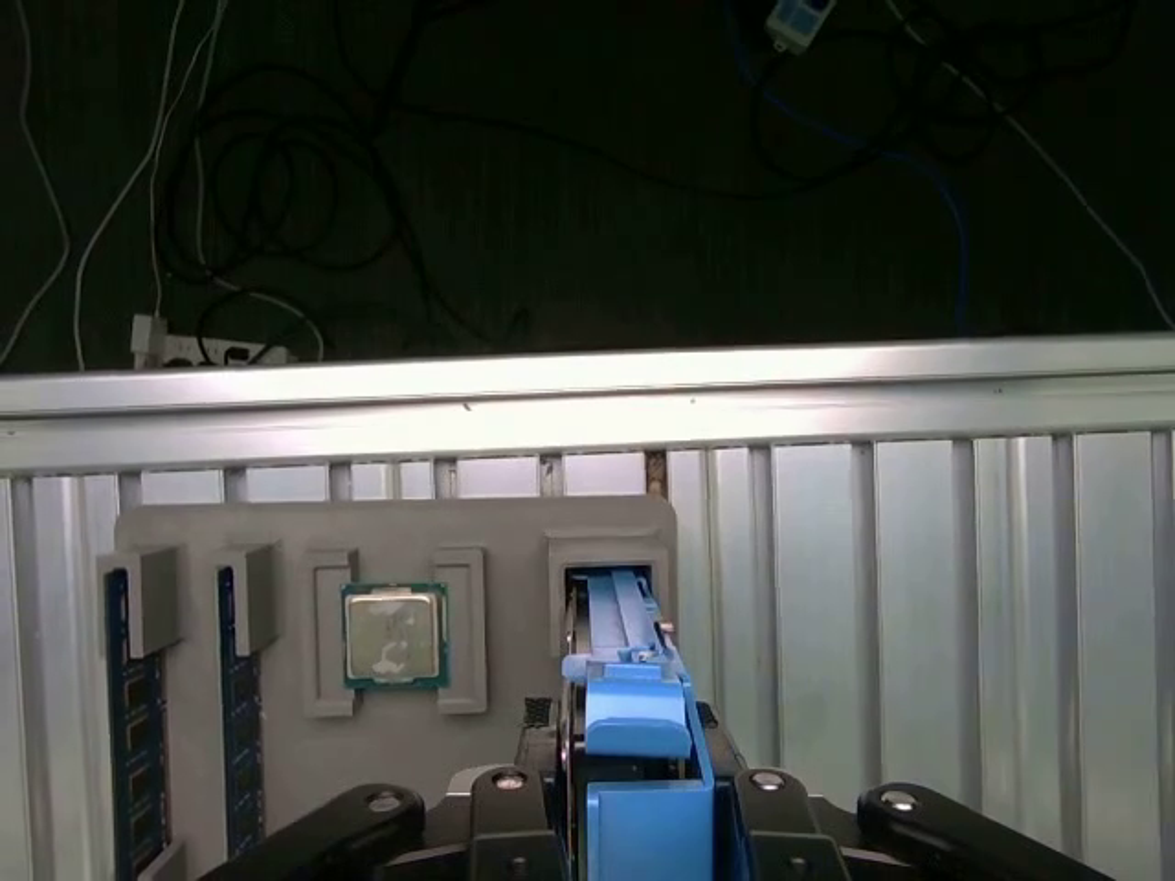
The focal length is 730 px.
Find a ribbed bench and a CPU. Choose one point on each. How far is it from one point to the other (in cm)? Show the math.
Ribbed bench: pixel (918, 606), depth ≈ 28.1 cm
CPU: pixel (393, 635), depth ≈ 25.5 cm
Gap in the image plane ≈ 19.7 cm
Depth gap = 28.1 - 25.5 = 2.6 cm
Total distance = √(gap in the image plane² + depth gap²) = √(19.7² + 2.6²) = 19.9 cm
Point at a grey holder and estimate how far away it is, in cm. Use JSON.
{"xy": [496, 533], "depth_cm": 26.7}
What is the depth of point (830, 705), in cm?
28.1
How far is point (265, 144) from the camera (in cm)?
108.7
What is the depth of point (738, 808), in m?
0.104
